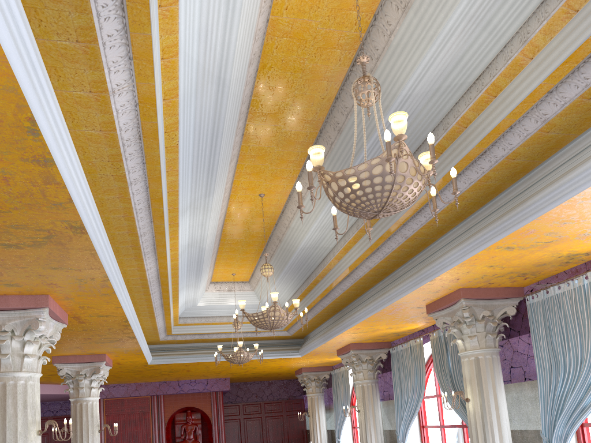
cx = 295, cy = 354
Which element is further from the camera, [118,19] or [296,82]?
[296,82]

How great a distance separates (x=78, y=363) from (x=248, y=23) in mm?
8259

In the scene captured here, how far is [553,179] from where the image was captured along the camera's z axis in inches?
174

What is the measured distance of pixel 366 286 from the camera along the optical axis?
881 cm

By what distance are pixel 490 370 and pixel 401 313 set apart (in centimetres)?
191

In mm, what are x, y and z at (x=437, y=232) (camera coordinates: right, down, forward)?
(1832, -1574, 6366)

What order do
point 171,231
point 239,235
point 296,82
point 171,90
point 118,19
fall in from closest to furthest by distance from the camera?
1. point 118,19
2. point 171,90
3. point 296,82
4. point 171,231
5. point 239,235

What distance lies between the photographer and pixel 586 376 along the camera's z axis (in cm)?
619

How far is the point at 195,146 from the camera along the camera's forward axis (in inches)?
201

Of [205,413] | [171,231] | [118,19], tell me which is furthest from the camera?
[205,413]

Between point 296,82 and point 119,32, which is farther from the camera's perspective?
point 296,82

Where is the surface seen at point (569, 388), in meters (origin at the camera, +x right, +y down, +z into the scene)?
(3.62, 0.45, 6.51)

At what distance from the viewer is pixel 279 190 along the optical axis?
24.0 feet

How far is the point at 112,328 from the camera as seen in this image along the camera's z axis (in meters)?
7.97

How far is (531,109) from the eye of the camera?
4000 mm

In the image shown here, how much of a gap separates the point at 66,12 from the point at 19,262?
8.80ft

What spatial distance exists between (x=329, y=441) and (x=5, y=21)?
635 inches

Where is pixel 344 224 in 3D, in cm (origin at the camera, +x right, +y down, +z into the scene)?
(72, -190, 726)

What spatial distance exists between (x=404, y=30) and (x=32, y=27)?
2.87 m

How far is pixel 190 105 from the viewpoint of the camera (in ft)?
14.4

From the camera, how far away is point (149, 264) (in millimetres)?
6829

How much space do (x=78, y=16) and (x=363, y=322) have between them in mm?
7087

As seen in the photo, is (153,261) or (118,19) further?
(153,261)
